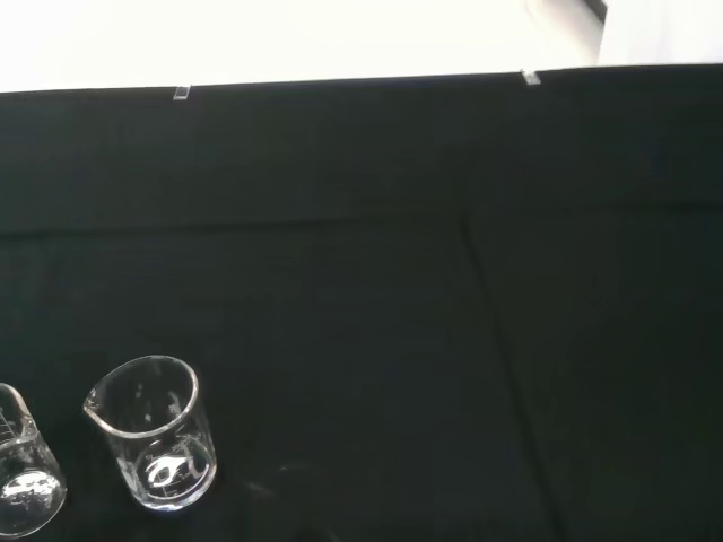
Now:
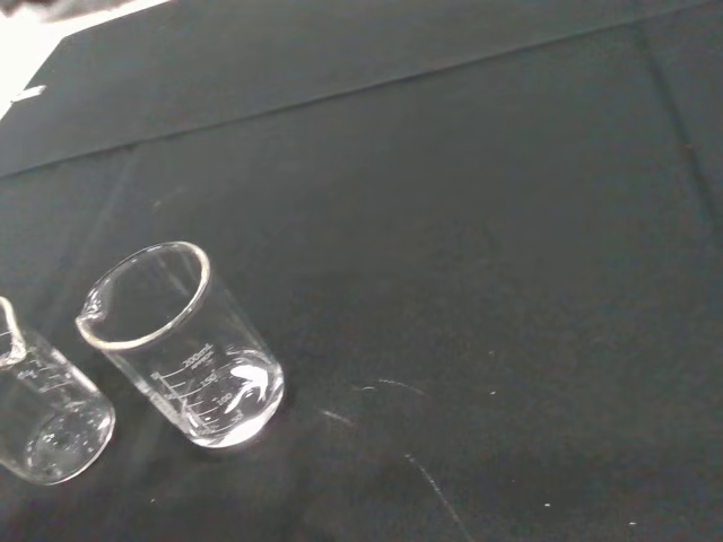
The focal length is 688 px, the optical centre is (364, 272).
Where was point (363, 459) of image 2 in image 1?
[283, 521]
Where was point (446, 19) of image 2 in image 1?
[325, 178]
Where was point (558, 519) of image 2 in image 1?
out of view
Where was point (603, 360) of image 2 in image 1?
[441, 458]
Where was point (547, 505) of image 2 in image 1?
out of view
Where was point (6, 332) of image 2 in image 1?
[15, 414]
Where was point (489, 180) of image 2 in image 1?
[364, 318]
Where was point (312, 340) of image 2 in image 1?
[236, 430]
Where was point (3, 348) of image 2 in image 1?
[14, 427]
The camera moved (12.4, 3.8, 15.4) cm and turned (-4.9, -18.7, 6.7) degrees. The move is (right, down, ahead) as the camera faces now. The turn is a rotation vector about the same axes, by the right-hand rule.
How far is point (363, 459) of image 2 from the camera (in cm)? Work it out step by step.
Match in image 1: (283, 521)
Lens distortion: small
Without the rotation = (283, 521) rotated by (4.9, 18.7, -6.7) degrees = (535, 455)
Parallax in x = 535 - 363 = 172 px
Pixels from centre = 535 - 364 = 171 px
Depth = (focal length · move right - pixels from centre · move ahead) / parallax = (688 · 12.4 - 171 · 15.4) / 172 = (8531.2 - 2633.4) / 172 = 5897.8 / 172 = 34.3 cm
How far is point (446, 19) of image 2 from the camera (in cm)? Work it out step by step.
Match in image 1: (325, 178)
Lens distortion: small
Without the rotation = (325, 178) rotated by (4.9, 18.7, -6.7) degrees = (540, 104)
Parallax in x = 540 - 446 = 94 px
Pixels from centre = 540 - 364 = 176 px
Depth = (focal length · move right - pixels from centre · move ahead) / parallax = (688 · 12.4 - 176 · 15.4) / 94 = (8531.2 - 2710.4) / 94 = 5820.8 / 94 = 61.9 cm
